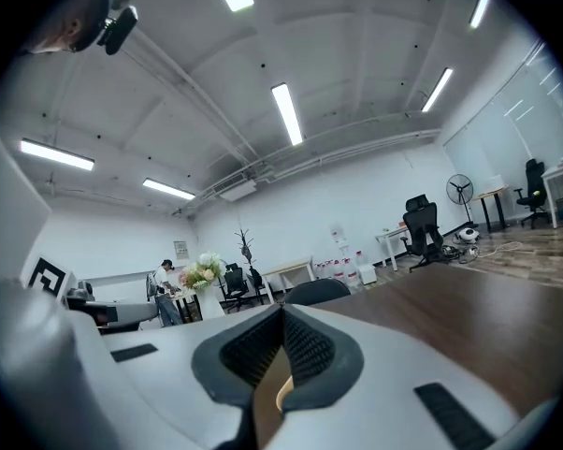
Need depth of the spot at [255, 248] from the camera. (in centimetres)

358.6 centimetres.

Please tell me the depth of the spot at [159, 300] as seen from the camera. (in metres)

1.912 metres.

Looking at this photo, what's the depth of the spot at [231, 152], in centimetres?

263.8 centimetres.

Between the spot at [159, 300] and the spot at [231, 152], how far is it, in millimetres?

3169 millimetres.

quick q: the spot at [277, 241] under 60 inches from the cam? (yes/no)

No.

